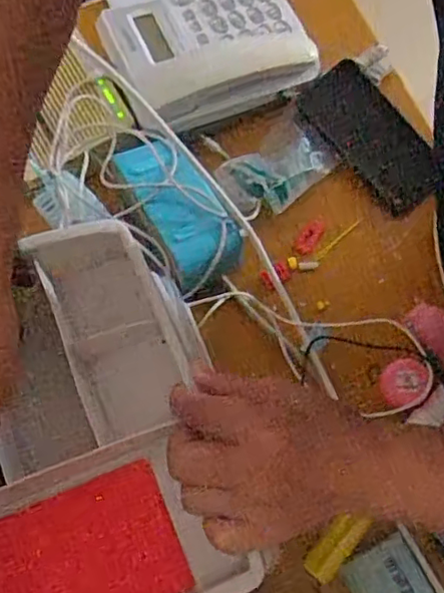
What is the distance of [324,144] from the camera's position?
2.129ft

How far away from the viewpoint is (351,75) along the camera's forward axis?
66.9cm

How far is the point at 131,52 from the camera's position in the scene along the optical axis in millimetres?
661

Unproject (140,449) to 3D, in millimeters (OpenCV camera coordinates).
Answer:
(-49, 92, 367)

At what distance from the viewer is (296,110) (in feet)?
2.17

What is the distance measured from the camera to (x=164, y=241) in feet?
1.85

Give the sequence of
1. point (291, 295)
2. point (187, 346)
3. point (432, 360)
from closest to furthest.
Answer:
point (187, 346), point (432, 360), point (291, 295)

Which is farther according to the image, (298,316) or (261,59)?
(261,59)

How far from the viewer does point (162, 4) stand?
0.71 m

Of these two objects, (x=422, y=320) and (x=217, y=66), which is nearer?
(x=422, y=320)

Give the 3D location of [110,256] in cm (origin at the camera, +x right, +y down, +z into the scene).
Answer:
(-7.3, -2.6, 41.2)

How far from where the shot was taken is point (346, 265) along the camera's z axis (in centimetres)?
61.9

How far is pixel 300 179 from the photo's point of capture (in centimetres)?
62.4

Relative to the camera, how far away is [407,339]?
562 millimetres

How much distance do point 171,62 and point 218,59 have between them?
1.91 inches

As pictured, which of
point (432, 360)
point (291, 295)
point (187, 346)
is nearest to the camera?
point (187, 346)

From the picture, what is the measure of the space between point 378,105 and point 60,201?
34.7 centimetres

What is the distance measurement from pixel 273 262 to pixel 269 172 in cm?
9.5

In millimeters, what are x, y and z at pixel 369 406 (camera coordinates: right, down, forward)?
(135, 101, 542)

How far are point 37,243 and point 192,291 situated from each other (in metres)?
0.22

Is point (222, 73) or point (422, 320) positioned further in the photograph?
point (222, 73)

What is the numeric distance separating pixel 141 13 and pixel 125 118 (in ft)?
0.42

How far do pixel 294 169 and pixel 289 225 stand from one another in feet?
0.20
